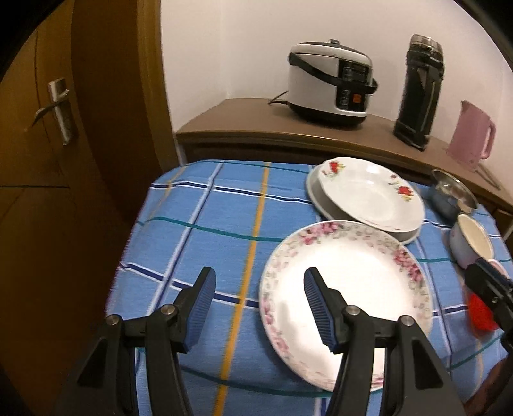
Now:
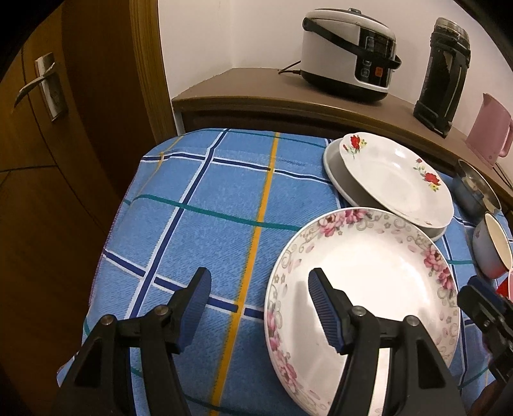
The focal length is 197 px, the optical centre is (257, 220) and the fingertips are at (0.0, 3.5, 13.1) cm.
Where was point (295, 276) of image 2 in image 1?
[284, 274]
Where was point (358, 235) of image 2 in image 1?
[334, 242]
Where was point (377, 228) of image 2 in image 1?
[350, 236]
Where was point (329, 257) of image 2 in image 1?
[310, 260]
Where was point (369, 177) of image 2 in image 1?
[346, 196]
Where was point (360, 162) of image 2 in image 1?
[338, 184]
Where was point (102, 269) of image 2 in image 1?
[123, 277]
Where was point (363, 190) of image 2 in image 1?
[337, 208]
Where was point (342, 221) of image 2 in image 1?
[319, 232]
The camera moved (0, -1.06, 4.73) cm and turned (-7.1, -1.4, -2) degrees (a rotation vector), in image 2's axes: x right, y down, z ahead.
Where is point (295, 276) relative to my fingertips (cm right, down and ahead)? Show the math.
Match in image 1: (284, 274)
Lens distortion: small
Corrected for the turn = (284, 274) rotated by (7.1, 1.4, 2) degrees = (287, 250)
Parallax in y = 250 - 276 = -26 px
Pixels from centre = 250 - 220 = 30 px
Depth = (focal length * move down - pixels from centre * move ahead) / parallax = (197 * (-1.06) - 30 * 4.73) / (-26) = (-208.82 - 141.9) / (-26) = -350.72 / (-26) = 13.5 cm
Right of the camera: about 2.7 cm
Down from the camera: about 4.1 cm
From the fingertips = (right, down, depth) - fingertips = (2.7, 4.1, 13.5) - (0.0, 3.5, 13.1) = (2.7, 0.6, 0.4) cm
Between the fingers? maybe
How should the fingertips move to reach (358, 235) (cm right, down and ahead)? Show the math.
Match in image 1: (334, 242)
Lens distortion: too large to triangulate
Depth by eye: about 15.7 cm
Right of the camera: about 8.9 cm
Down from the camera: about 1.3 cm
From the fingertips = (right, down, depth) - fingertips = (8.9, 1.3, 15.7) - (0.0, 3.5, 13.1) = (8.9, -2.2, 2.6) cm
Between the fingers? no
